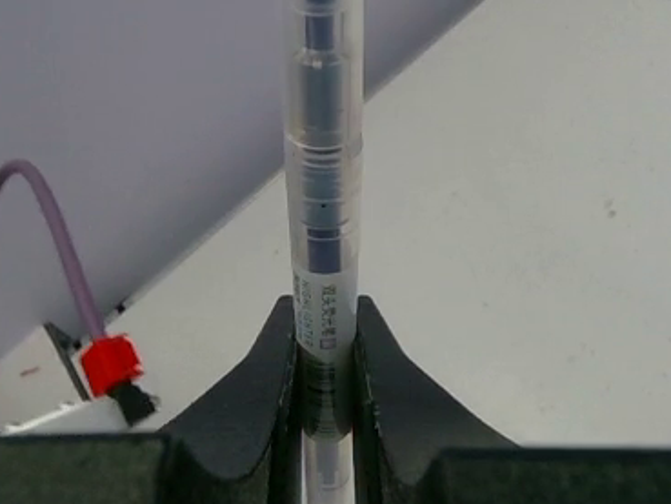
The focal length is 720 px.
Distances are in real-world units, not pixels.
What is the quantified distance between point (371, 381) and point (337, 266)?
1.7 centimetres

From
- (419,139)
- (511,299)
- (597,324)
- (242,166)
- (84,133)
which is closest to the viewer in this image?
(597,324)

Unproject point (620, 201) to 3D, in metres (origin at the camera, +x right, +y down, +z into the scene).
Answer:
(0.243, -0.044, 0.607)

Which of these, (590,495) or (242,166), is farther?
(242,166)

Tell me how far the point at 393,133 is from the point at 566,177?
0.19 meters

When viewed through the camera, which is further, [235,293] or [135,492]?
[235,293]

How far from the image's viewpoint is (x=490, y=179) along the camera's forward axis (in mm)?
671

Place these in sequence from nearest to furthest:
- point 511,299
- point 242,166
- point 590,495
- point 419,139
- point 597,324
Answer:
point 590,495 < point 597,324 < point 511,299 < point 419,139 < point 242,166

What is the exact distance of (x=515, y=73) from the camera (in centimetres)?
73.4

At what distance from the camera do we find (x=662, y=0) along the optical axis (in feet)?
2.34

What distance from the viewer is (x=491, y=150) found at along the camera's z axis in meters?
0.69

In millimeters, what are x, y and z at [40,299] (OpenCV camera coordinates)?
(-308, 49, 750)

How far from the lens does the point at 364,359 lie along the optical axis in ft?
0.35

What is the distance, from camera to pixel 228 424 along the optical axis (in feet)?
0.27

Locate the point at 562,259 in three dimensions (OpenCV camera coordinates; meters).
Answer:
(0.189, 0.006, 0.597)

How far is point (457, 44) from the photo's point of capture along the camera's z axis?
79.2 cm

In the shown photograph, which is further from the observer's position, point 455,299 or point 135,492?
point 455,299

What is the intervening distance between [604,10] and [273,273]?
0.44 m

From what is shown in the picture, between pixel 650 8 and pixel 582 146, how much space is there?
19.0 centimetres

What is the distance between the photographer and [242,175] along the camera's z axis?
2.671 ft

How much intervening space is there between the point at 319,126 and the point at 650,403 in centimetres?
49.3

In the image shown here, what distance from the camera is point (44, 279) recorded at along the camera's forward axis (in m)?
0.74

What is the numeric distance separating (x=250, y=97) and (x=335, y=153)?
69.6cm
